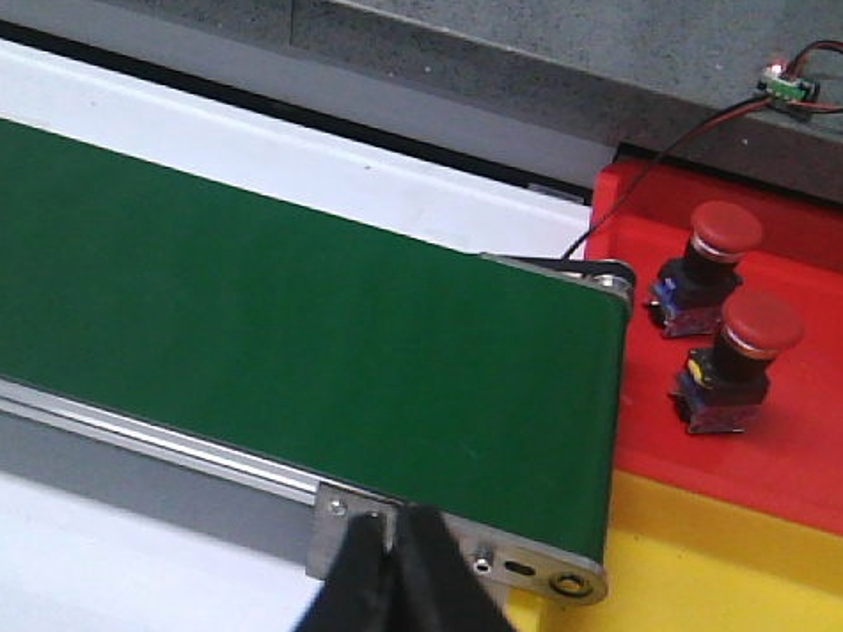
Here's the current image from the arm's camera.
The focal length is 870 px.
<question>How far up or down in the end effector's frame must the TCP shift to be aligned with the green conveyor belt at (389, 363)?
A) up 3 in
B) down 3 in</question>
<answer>B) down 3 in</answer>
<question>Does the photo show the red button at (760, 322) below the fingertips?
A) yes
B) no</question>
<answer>B) no</answer>
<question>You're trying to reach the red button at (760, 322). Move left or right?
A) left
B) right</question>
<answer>B) right</answer>
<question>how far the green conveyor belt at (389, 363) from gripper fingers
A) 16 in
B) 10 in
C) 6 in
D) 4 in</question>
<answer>B) 10 in</answer>
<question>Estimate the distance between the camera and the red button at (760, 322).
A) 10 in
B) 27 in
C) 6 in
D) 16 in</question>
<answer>D) 16 in</answer>
